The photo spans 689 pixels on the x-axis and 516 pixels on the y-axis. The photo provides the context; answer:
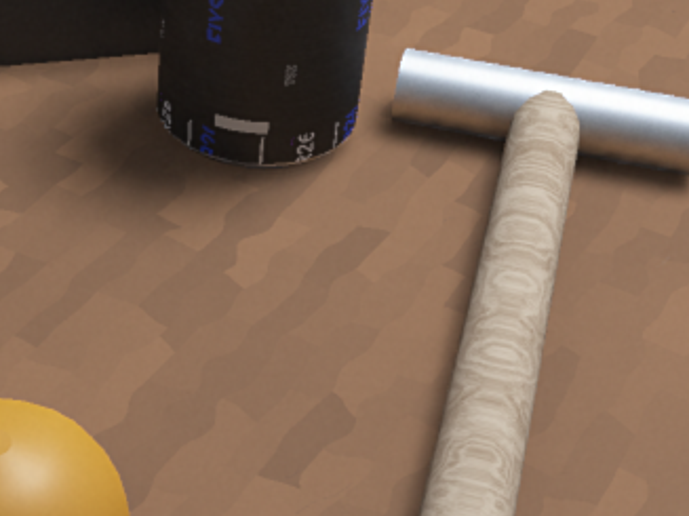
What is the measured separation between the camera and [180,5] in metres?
0.548

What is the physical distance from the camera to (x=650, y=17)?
0.692 m

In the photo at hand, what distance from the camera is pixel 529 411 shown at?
46.5cm

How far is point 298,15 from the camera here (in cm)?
53.7

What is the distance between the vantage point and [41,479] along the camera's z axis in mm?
366

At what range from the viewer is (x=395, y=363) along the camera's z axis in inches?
19.76

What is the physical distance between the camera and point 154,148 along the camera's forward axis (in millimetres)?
581

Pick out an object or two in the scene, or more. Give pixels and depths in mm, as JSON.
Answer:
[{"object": "hammer", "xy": [489, 403], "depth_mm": 454}]
